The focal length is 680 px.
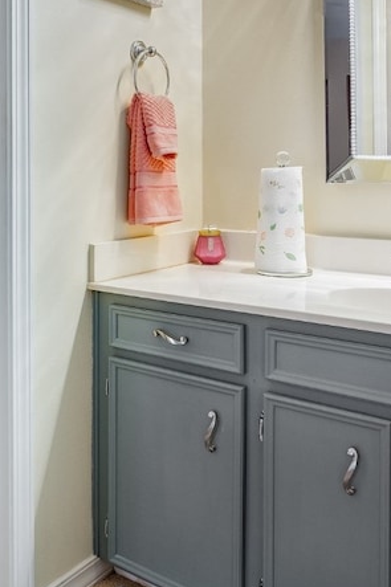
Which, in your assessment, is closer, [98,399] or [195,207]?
[98,399]

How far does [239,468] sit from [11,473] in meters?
0.55

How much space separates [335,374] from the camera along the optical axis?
151 centimetres

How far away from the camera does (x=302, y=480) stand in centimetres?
159

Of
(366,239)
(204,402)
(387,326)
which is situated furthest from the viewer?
(366,239)

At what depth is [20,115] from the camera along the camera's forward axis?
5.04 feet

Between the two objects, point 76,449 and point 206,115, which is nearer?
point 76,449

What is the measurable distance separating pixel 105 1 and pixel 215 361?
1017 mm

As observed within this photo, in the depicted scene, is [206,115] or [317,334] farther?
[206,115]

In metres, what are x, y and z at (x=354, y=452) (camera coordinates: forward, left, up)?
(1.51, -0.32, -0.32)

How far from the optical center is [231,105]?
2237 millimetres

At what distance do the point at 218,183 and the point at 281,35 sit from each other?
52 centimetres

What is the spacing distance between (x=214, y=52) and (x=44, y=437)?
1356 mm

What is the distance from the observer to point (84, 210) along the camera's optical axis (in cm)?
180

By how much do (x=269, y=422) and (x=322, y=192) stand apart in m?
0.81

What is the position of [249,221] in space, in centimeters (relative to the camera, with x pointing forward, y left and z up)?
(226, -17, 24)

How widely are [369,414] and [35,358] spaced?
0.78m

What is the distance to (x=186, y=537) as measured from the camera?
1783mm

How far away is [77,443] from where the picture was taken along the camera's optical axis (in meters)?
1.88

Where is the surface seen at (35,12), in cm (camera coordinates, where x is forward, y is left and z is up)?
(155, 39, 69)

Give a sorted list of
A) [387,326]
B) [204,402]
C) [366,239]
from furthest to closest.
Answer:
[366,239] → [204,402] → [387,326]

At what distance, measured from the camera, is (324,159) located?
2089 millimetres

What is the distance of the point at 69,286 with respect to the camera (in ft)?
5.83
